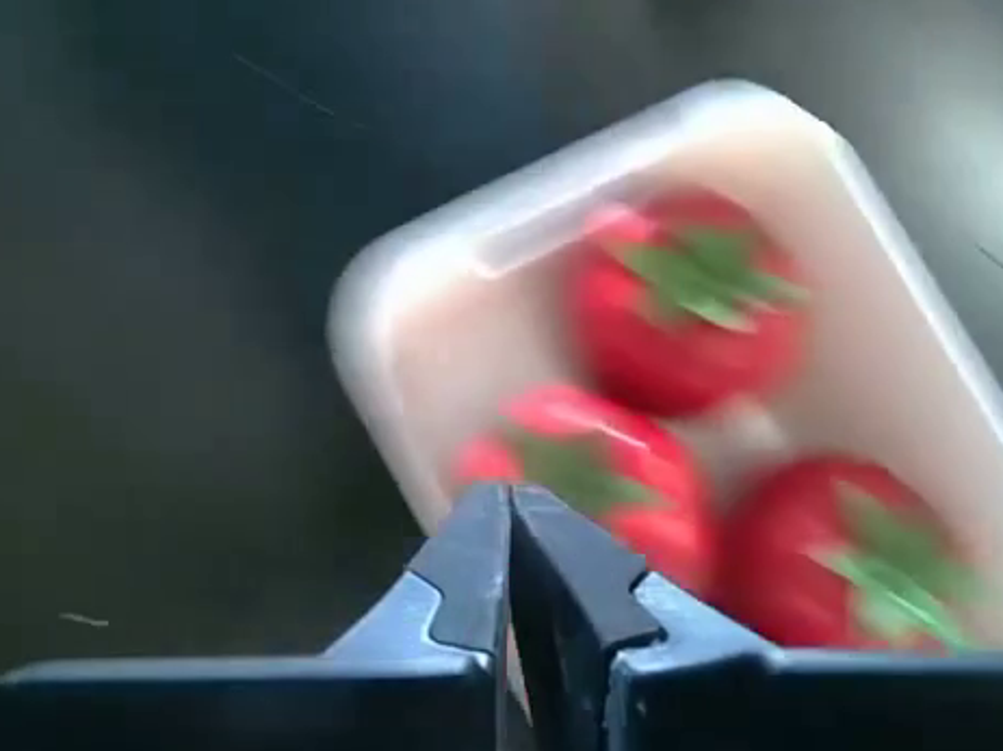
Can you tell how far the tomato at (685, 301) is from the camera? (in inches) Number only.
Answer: 7.1
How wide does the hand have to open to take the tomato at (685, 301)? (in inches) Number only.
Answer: 2.4
